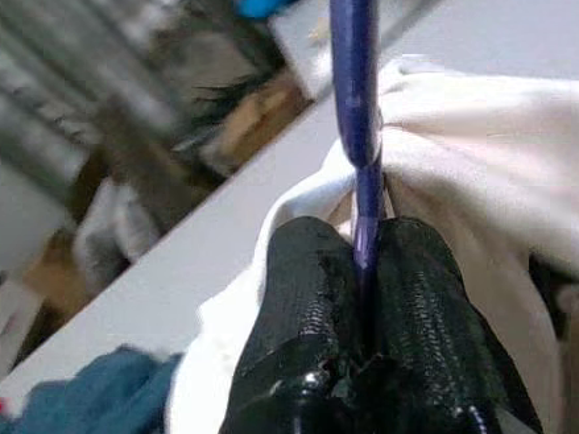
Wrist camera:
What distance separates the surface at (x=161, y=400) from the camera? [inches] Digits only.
19.2
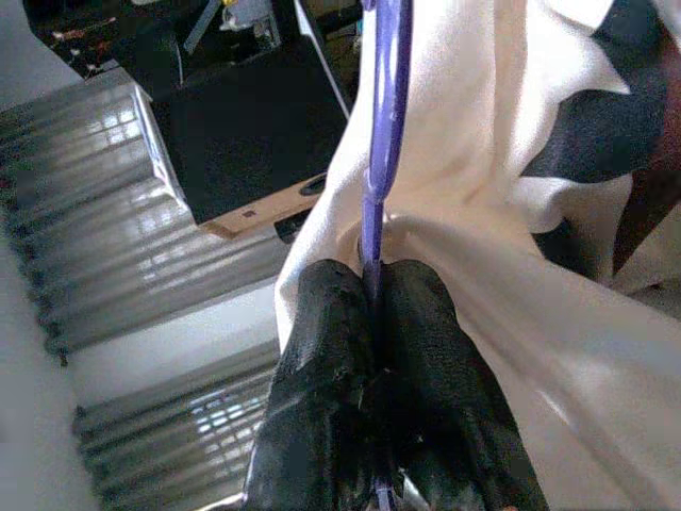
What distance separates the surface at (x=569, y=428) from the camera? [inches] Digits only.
4.0
